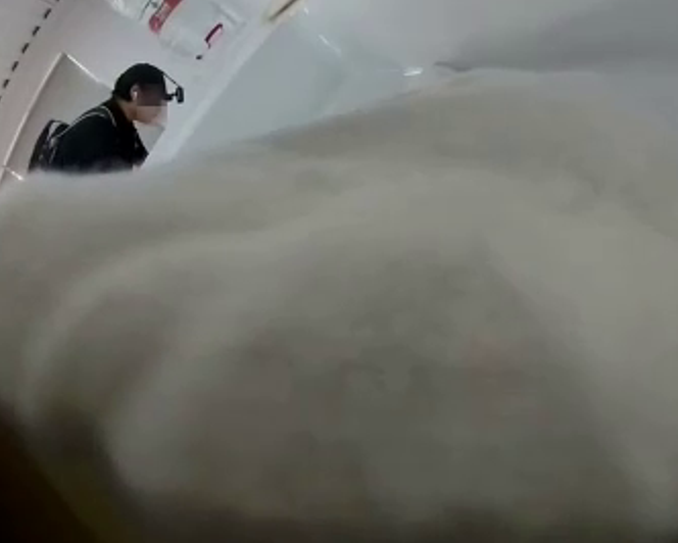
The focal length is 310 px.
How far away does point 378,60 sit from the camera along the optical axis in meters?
0.274

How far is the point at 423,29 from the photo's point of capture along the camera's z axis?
0.621 ft

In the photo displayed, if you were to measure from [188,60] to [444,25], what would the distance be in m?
1.334

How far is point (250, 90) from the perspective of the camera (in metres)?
0.328

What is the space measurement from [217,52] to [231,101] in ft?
3.388

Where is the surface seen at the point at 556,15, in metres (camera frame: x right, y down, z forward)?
(0.115, -0.134, 0.100)

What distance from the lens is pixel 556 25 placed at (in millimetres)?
106

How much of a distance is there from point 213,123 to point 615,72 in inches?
15.42

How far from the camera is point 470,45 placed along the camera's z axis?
0.169 meters

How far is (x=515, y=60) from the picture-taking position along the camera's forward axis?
0.486 ft

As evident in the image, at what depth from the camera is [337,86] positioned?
339 mm

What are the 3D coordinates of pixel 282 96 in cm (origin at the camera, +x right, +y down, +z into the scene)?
(-7.6, -20.6, 33.6)

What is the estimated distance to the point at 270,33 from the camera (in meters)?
0.311

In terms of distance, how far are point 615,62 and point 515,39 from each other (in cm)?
6.7

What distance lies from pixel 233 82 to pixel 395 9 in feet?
0.716

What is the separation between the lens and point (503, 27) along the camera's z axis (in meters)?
0.134

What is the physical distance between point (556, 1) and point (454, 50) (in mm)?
100

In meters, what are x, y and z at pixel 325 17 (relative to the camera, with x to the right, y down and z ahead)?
(-0.027, -0.279, 0.271)
